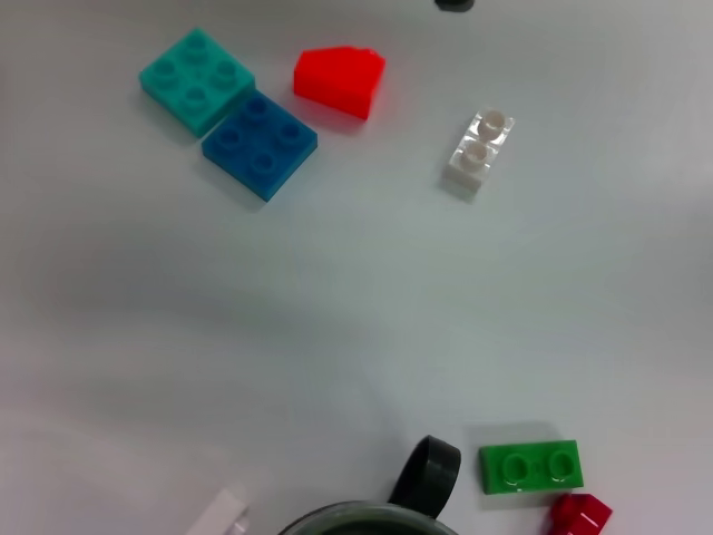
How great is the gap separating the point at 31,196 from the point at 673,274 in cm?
24.3

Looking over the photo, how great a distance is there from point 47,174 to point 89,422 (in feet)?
0.310

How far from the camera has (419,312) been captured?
9.86 inches

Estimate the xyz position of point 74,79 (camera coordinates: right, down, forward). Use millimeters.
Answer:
(-108, -75, 269)

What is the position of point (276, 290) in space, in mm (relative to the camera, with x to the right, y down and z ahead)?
(-27, 7, 249)

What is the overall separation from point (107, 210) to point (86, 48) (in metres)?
0.071

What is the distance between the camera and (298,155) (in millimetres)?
255

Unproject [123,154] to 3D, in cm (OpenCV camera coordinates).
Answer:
(-8.6, -4.5, 26.1)

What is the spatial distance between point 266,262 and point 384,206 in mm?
51

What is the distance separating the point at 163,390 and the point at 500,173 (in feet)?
0.500

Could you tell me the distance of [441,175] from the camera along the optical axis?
0.269 m

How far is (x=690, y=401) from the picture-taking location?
248mm

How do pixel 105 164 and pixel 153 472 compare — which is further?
pixel 105 164

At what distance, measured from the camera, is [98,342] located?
23.8 centimetres

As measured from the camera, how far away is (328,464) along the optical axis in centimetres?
23.2

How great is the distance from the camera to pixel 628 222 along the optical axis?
269 millimetres

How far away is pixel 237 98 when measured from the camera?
265 millimetres

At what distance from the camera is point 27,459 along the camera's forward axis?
0.736 ft

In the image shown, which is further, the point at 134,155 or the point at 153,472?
the point at 134,155

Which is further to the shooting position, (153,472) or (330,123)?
(330,123)

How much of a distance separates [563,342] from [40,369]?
18.5cm
